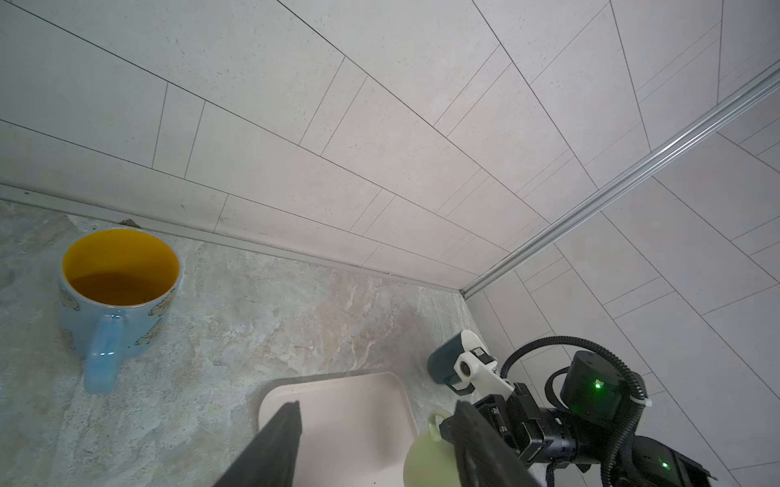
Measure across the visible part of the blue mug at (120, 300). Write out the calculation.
Real size ≈ 11.9 cm
Edge pixels: (120, 228), (120, 364)
Apparent size = 364 − 228 = 136 px
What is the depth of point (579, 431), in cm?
31.8
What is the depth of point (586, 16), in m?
0.386
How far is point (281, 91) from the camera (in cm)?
35.3
